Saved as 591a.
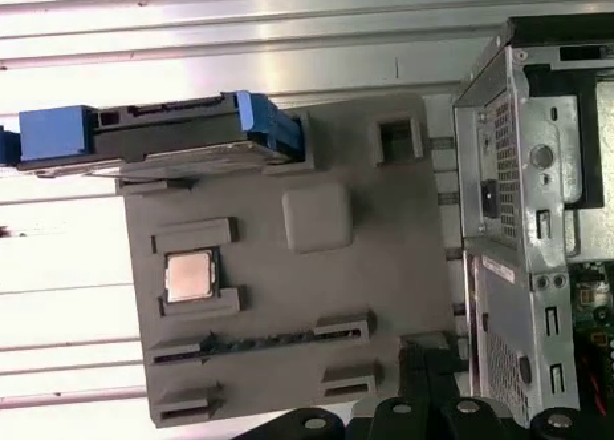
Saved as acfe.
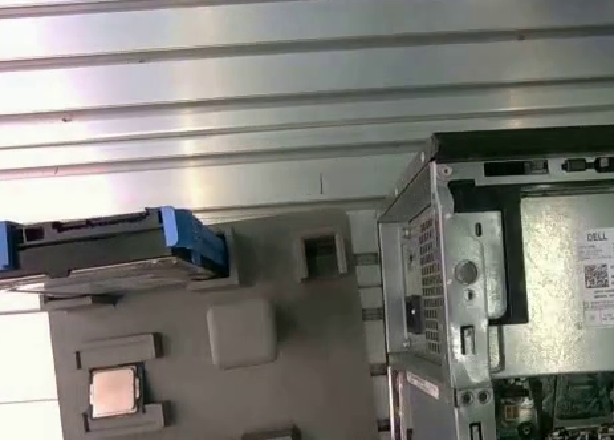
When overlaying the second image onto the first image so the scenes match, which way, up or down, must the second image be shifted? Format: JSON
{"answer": "up"}
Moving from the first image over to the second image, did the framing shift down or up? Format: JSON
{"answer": "up"}
